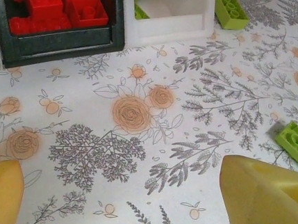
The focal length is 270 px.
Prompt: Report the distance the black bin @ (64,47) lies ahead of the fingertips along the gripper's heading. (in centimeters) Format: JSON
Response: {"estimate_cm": 17.6}

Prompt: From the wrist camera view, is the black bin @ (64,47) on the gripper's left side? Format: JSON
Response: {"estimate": true}

